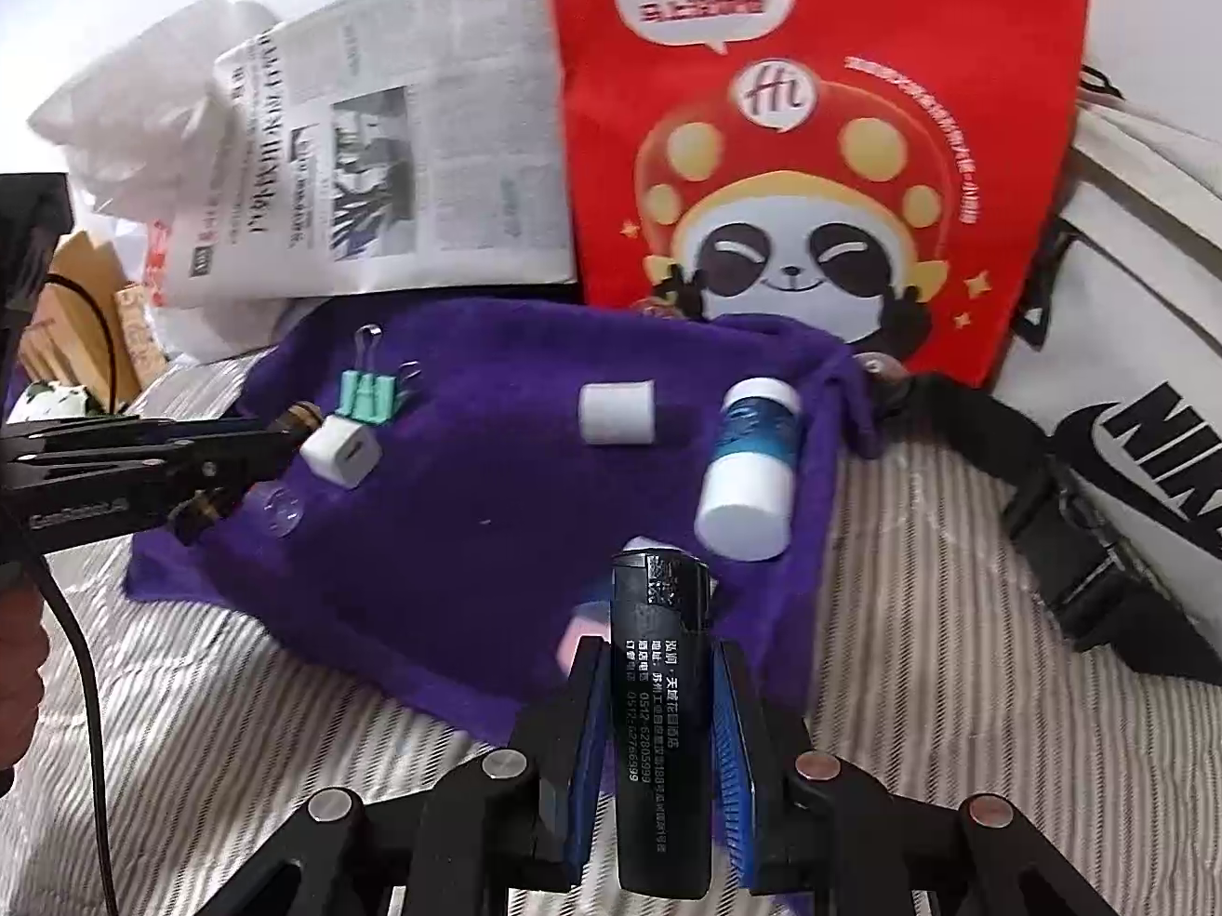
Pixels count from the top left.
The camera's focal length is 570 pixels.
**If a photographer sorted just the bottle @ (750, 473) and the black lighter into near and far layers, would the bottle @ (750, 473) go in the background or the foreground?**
The background

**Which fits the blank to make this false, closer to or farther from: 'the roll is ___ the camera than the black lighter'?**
Closer to

